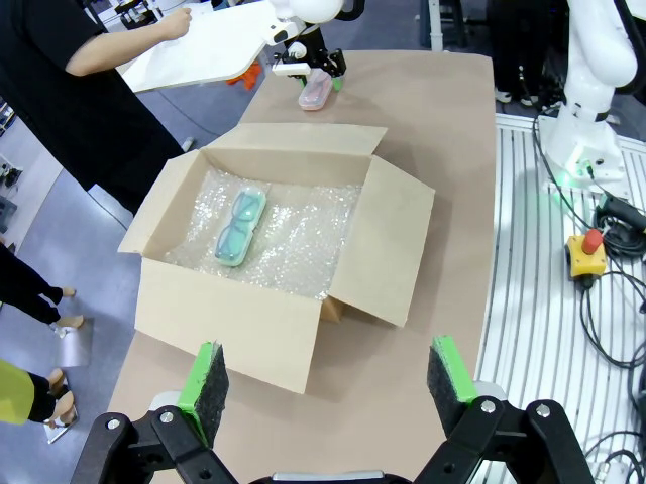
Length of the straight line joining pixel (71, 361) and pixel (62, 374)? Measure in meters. 0.11 m.
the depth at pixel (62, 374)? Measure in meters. 1.63 m.
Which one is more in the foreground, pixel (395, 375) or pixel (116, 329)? Pixel (395, 375).
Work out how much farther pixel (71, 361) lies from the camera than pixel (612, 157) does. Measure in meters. 1.07 m.
